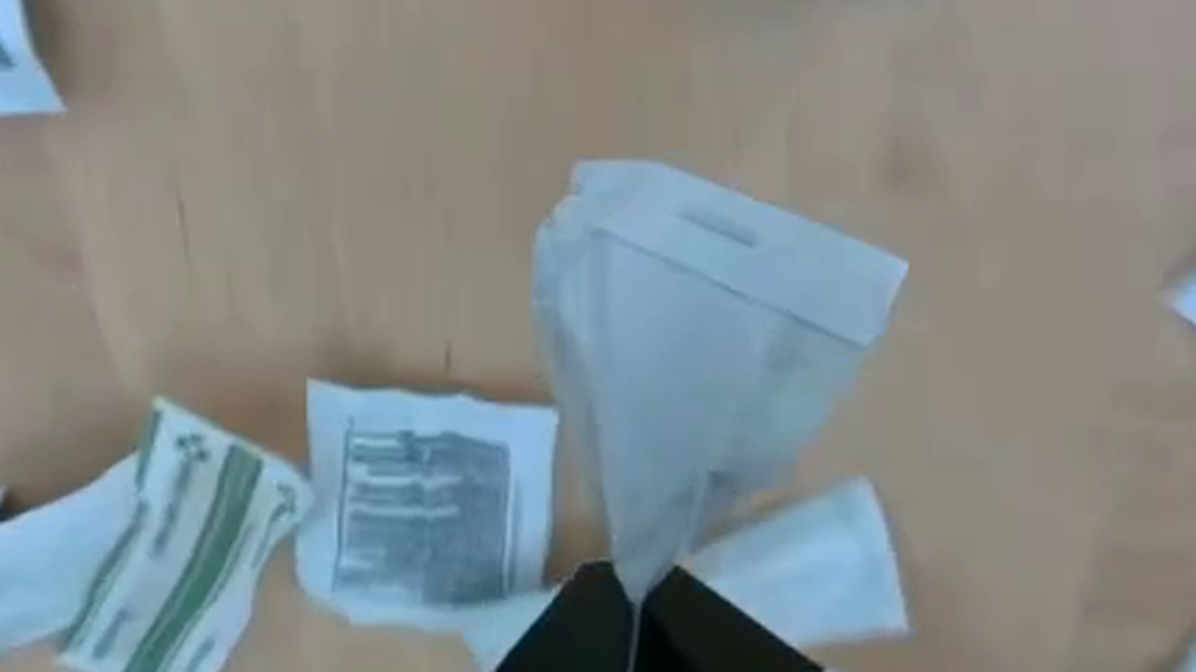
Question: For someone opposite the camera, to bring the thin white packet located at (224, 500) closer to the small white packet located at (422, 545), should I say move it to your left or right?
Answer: Left.

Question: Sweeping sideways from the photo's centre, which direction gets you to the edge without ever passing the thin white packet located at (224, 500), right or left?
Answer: Right.

